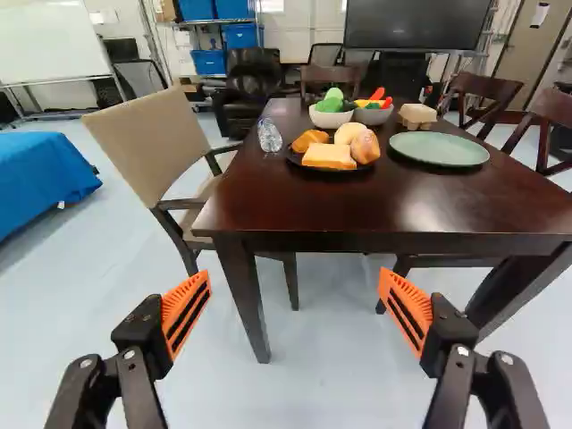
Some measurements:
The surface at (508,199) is 0.0 cm above the table.
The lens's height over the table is 24.6 cm.
